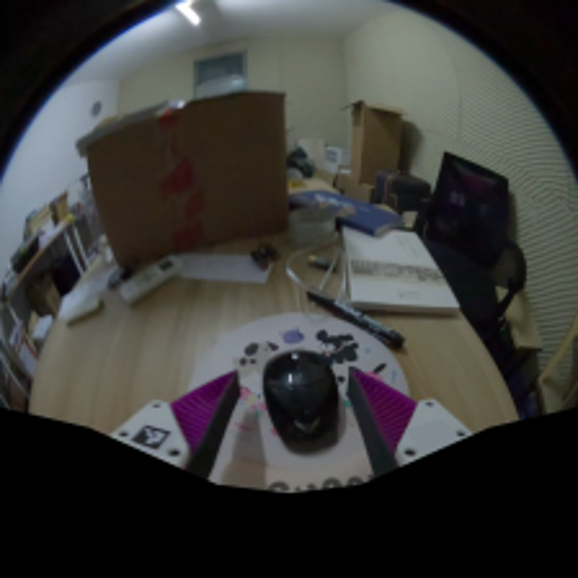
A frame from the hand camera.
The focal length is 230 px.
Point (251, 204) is 0.07 metres above the work surface.
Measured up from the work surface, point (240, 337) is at 0.00 metres.
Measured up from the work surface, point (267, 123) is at 0.24 metres.
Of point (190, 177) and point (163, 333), point (190, 177) is higher.
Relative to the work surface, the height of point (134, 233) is 0.07 metres.
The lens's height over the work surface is 0.22 metres.
